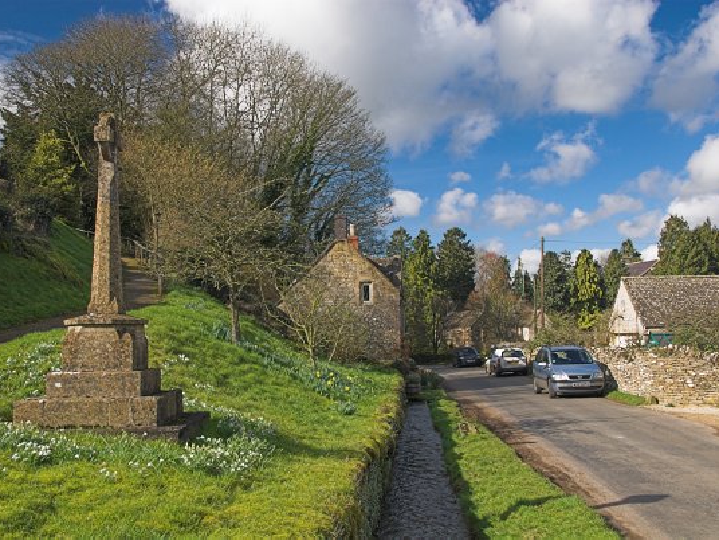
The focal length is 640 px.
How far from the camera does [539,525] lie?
25.8 ft

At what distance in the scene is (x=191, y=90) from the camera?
4011 centimetres

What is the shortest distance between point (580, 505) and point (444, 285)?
210ft

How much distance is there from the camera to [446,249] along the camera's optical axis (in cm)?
7683

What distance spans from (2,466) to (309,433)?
5.11m

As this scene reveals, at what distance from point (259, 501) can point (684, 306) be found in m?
38.4

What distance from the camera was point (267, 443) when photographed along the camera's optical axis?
8.12m

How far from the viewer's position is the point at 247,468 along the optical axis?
6.81 m

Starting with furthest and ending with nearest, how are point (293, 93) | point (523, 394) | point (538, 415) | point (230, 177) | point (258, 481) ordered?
point (293, 93) → point (230, 177) → point (523, 394) → point (538, 415) → point (258, 481)

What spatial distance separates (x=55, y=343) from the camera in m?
12.6

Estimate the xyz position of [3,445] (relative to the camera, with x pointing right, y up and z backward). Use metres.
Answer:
(-3.52, -1.73, -6.37)

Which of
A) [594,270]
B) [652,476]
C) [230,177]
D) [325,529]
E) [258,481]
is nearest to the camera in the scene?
[325,529]

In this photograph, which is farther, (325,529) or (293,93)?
(293,93)

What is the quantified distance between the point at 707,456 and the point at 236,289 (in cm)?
1409

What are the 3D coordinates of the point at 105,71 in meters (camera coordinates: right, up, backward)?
(-16.75, 13.03, -42.43)

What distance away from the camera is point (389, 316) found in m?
35.0

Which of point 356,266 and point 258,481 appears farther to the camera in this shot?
point 356,266

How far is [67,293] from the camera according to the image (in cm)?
2339

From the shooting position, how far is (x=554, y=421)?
16.9 meters

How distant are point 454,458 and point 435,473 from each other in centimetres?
75

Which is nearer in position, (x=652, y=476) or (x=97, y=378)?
(x=97, y=378)

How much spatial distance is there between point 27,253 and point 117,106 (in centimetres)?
2048

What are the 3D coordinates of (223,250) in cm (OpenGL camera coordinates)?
(-418, 60, -1975)
